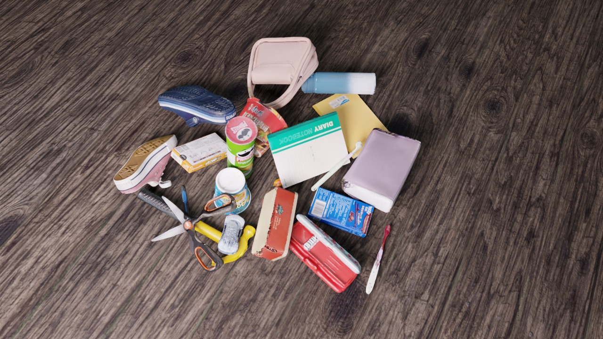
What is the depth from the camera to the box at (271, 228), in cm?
105.5
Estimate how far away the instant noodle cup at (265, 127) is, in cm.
115.9
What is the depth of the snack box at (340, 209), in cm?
112.6
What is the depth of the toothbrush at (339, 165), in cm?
117.2
